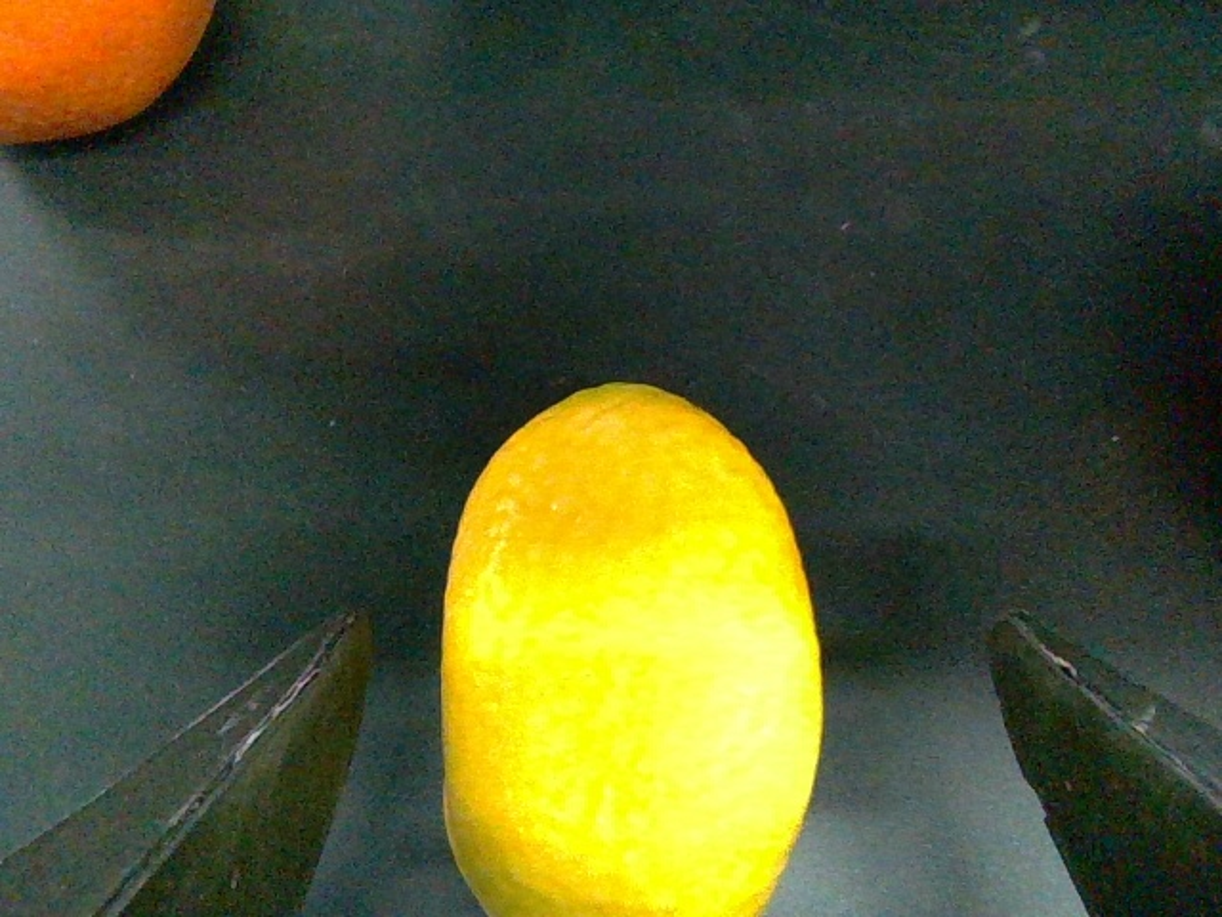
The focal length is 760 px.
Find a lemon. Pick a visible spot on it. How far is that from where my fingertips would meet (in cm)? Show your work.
Where the fingertips would meet: at (670, 638), depth: about 10.0 cm
Lemon: at (631, 660), depth: about 8.3 cm
Forward = object depth - fingertip depth = 8.3 - 10.0 = -1.7 cm
Right of the fingertips: about -0.6 cm
Down from the fingertips: about -0.2 cm
Total distance = sqrt(forward^2 + right^2 + down^2) = sqrt((-1.7)^2 + (-0.6)^2 + (-0.2)^2) = 1.8 cm
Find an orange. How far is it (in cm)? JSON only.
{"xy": [86, 58], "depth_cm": 14.8}
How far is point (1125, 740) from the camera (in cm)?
7.7
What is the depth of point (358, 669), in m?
0.10
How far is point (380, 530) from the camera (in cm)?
14.5
